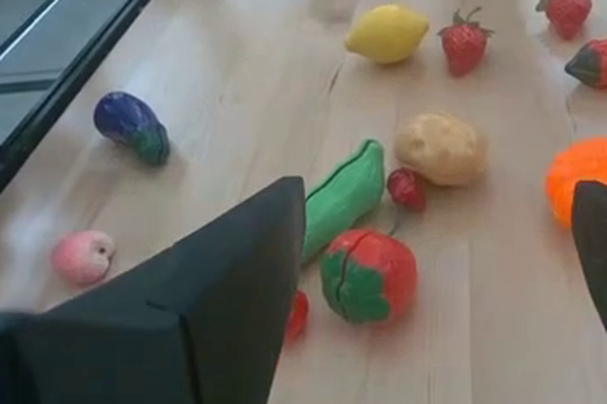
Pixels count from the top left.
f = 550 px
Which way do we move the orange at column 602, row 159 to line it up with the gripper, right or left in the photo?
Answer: left
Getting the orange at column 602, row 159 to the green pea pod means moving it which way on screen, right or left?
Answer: left
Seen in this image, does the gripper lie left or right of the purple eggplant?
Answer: right
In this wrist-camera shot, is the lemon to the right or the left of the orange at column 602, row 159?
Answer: left
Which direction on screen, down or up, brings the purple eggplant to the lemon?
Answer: up
